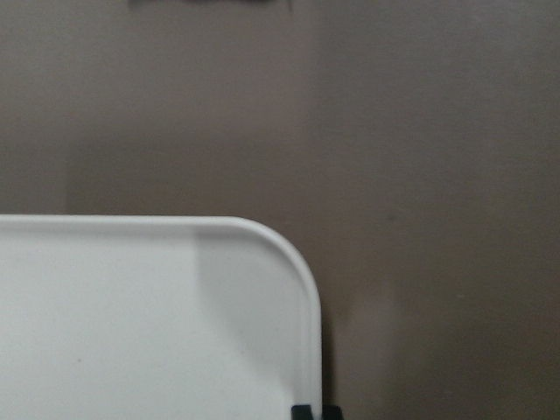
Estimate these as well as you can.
For the surface at (356,136) versus the surface at (533,192), closer to the camera is the surface at (533,192).
For the surface at (488,317) versus the surface at (302,88), closer to the camera is the surface at (488,317).
For the surface at (521,15) versus the surface at (290,228), closer to the camera is the surface at (521,15).
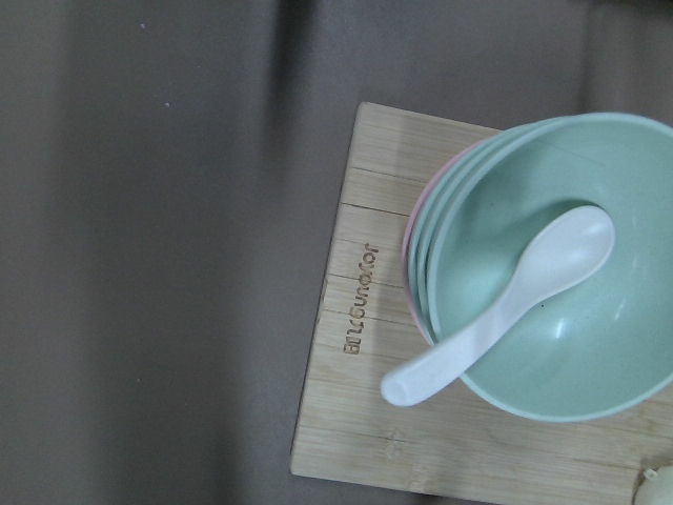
For the surface at (307,278) versus the surface at (550,210), closer to the camera is the surface at (550,210).
For the surface at (163,412) versus the surface at (538,166), closer to the camera is the surface at (538,166).
For the surface at (474,285) versus the surface at (400,84), closer to the camera is the surface at (474,285).
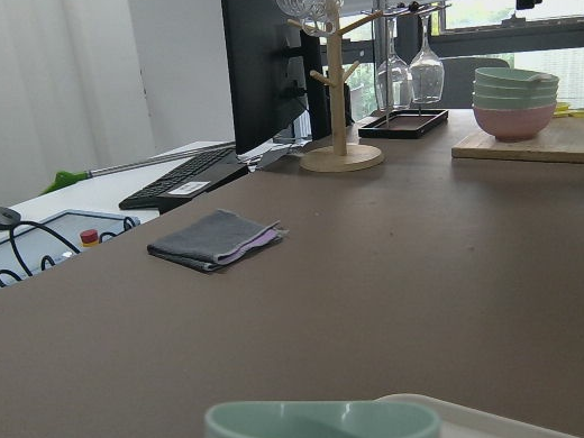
For the surface at (248,121) versus the surface at (87,282), closer to the camera is the surface at (87,282).
For the surface at (538,226) versus the surface at (324,285), closer to the camera is the surface at (324,285).
For the surface at (486,363) versus the surface at (173,252), closer to the camera is the surface at (486,363).
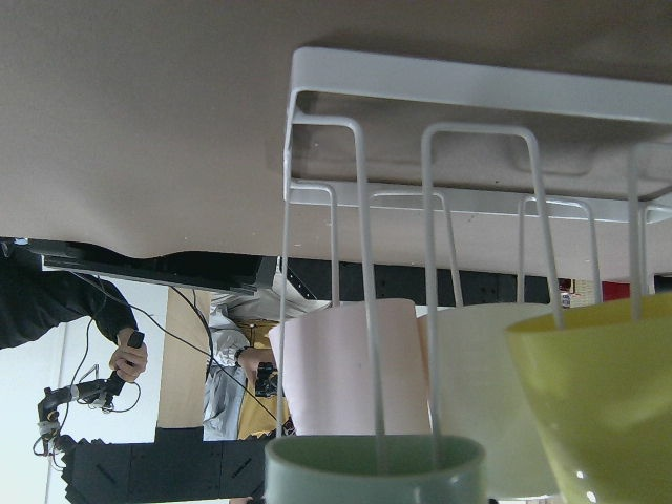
For the surface at (234,96) versus the surface at (499,319), closer to the camera is the surface at (234,96).
For the surface at (431,17) versus the surface at (415,420), closer to the camera is the surface at (431,17).
For the surface at (450,350) versus the surface at (263,260), closer to the camera is the surface at (450,350).
